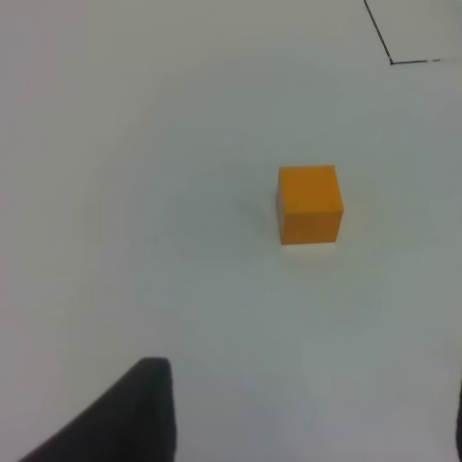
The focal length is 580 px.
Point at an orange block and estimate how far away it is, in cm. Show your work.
Location: (311, 207)
Opposite edges: (309, 167), (311, 243)
Size in the image = √((311 - 309)² + (243 - 167)²) = 76 px
Actual size ≈ 5.4 cm
Distance from the camera = focal length · actual size / size in the image = 580 · 5.4 / 76 = 41.2 cm
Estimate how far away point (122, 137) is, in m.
0.461
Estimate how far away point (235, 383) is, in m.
0.105
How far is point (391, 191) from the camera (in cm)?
45.3
